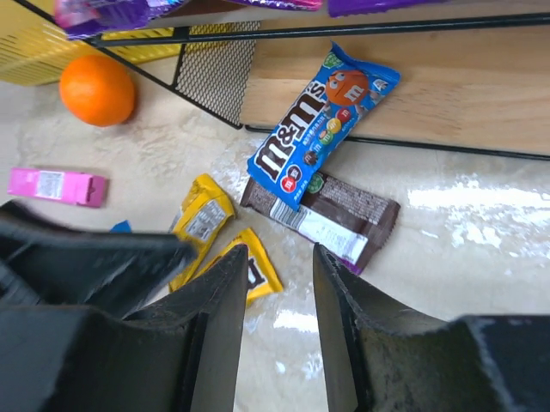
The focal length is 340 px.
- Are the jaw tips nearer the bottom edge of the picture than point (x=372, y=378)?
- No.
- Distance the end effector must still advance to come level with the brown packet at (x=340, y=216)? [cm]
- Still 8.3 cm.
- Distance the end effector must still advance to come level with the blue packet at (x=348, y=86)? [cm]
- Still 14.5 cm.
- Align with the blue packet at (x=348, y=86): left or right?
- Right, I think.
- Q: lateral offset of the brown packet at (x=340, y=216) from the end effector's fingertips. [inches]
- About 1.8 in to the right.
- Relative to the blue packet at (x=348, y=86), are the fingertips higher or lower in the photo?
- In the photo, the fingertips appear lower than the blue packet at (x=348, y=86).
